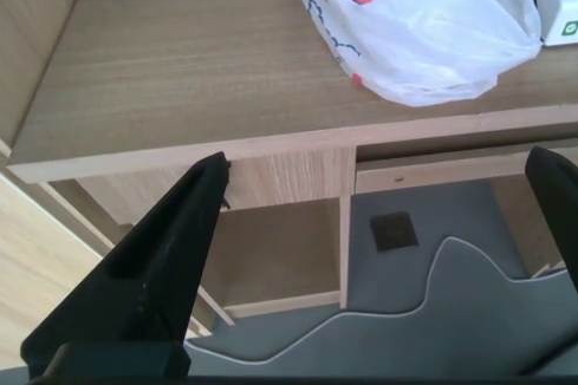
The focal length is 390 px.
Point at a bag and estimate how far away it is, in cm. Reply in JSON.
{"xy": [427, 23], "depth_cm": 31.4}
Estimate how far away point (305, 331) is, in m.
0.920
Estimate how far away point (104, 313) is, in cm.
7.4
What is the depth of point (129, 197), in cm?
42.7
